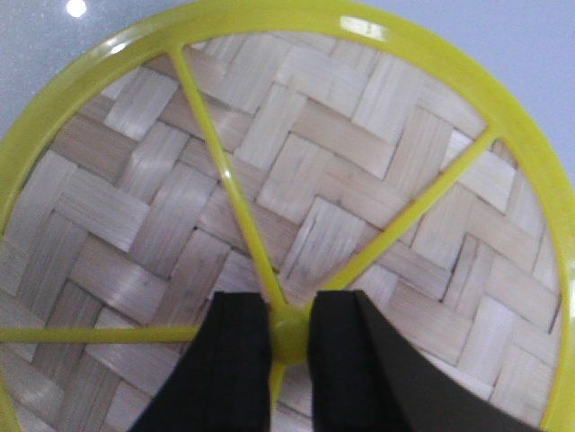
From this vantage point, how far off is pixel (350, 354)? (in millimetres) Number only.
92
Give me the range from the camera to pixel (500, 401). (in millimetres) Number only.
149
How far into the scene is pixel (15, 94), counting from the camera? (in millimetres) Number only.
166
